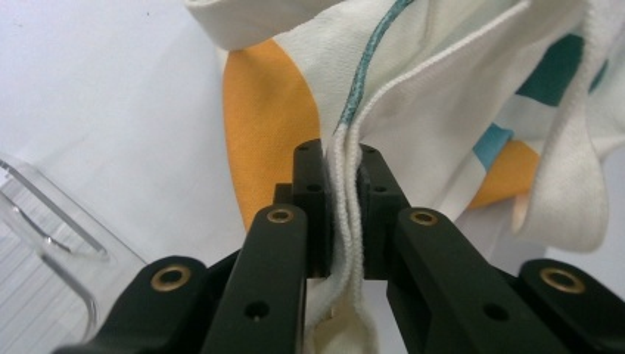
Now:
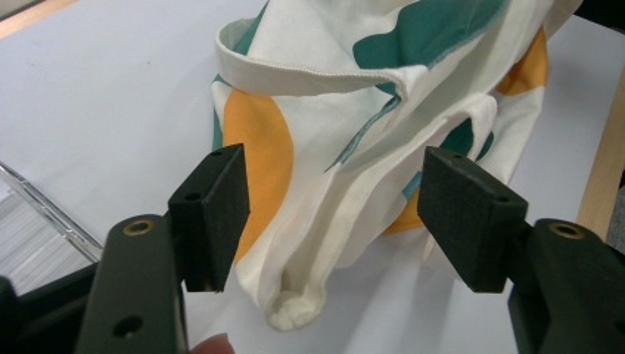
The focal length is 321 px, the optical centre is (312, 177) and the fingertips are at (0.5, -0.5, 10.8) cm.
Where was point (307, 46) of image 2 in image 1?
out of view
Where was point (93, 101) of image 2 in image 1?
[90, 64]
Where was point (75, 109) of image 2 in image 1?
[71, 76]
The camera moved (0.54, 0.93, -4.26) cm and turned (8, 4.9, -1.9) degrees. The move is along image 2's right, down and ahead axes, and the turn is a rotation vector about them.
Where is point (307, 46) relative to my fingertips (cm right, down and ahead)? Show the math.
Same point in image 1: out of view, so can't triangulate
Depth ≈ 21.6 cm
Right of the camera = (x - centre x) × depth / focal length = (307 - 312) × 21.6 / 321 = -0.3 cm
Down from the camera = (y - centre y) × depth / focal length = (46 - 177) × 21.6 / 321 = -8.8 cm
From the fingertips = (right, down, depth) - fingertips = (-0.3, -8.8, 21.6) - (0.5, -0.5, 10.8) = (-0.8, -8.3, 10.8) cm
Between the fingers? no
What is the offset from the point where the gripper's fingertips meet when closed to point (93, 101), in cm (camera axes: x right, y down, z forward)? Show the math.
Same point in image 1: (90, 64)
Lens distortion: small
Without the rotation = (90, 64) rotated by (-8, -4.9, 1.9) degrees = (61, 99)
Disparity in x = 61 - 93 = -32 px
Pixels from centre = 61 - 312 = -251 px
Depth = (focal length × move right - pixels from centre × move ahead) / disparity = (321 × 0.54 - (-251) × (-4.26)) / (-32) = (173.34 - 1069.26) / (-32) = -895.92 / (-32) = 28.0 cm
Right of the camera ≈ -19.3 cm
Down from the camera ≈ -6.7 cm
From the fingertips = (right, down, depth) - fingertips = (-19.3, -6.7, 28.0) - (0.5, -0.5, 10.8) = (-19.8, -6.2, 17.2) cm
Between the fingers? no
